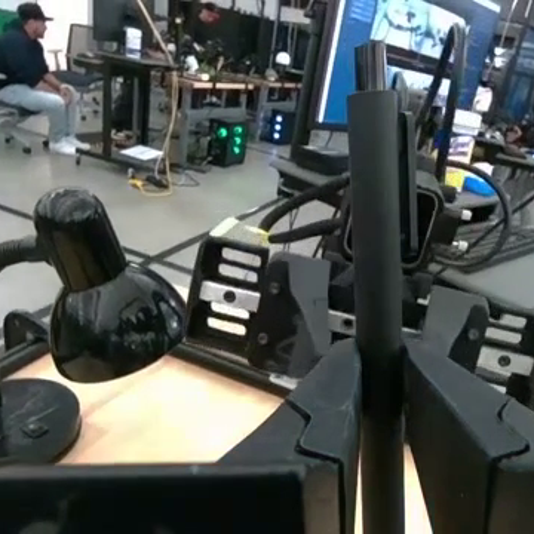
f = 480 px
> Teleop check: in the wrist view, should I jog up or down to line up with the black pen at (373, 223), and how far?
3.1 centimetres up
